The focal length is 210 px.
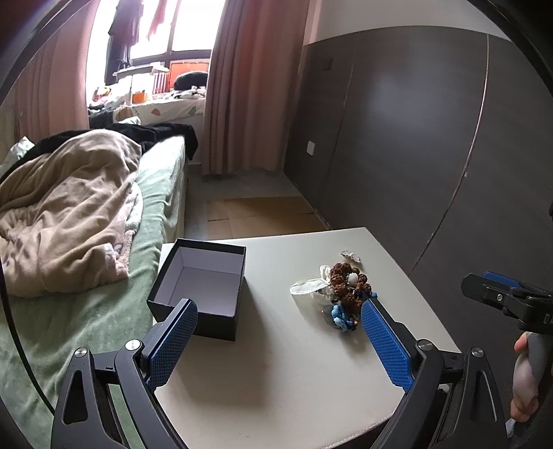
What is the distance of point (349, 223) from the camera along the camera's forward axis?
1.038 m

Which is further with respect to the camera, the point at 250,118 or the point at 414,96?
the point at 250,118

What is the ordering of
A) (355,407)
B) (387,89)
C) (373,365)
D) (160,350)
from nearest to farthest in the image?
1. (160,350)
2. (355,407)
3. (373,365)
4. (387,89)

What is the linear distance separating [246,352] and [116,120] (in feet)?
5.760

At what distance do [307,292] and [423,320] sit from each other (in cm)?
21.1

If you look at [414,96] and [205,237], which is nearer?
[414,96]

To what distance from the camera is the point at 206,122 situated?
1.250 meters

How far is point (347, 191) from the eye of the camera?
1023 millimetres

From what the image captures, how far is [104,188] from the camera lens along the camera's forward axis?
0.368 m

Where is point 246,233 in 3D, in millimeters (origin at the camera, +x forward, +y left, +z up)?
(1101, 163, 30)

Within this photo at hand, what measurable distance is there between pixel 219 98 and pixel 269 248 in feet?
4.299

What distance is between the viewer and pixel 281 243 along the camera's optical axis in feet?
1.280

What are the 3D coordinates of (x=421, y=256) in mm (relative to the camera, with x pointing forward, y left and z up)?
(637, -518, -60)

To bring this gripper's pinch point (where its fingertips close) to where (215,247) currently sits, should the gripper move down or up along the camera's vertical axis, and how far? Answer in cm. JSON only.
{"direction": "up", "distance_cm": 2.5}

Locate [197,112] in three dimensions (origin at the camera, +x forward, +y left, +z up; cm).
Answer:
(128.7, 59.4, 93.9)

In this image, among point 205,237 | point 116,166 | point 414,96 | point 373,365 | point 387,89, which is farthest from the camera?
point 205,237

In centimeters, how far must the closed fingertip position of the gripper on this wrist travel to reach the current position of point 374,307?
6.0

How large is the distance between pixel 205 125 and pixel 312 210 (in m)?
0.951

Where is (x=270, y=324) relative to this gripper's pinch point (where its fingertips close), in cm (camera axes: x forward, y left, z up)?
(13.0, 0.9, -7.5)

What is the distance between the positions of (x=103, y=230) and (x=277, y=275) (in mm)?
344

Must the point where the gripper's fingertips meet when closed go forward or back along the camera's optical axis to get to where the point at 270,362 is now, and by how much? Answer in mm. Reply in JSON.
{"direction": "forward", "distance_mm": 88}

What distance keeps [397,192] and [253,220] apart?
2.556ft

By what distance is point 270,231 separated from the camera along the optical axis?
1.143 metres

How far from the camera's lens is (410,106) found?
1.858 feet

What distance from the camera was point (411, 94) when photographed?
0.541m

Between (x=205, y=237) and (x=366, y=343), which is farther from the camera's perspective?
(x=205, y=237)

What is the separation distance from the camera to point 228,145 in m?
1.418
